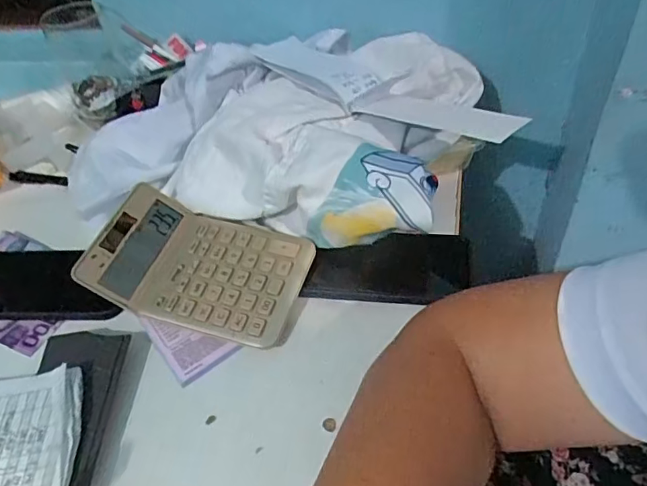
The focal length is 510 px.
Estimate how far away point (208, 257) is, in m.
0.415
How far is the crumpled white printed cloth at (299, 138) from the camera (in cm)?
50.3
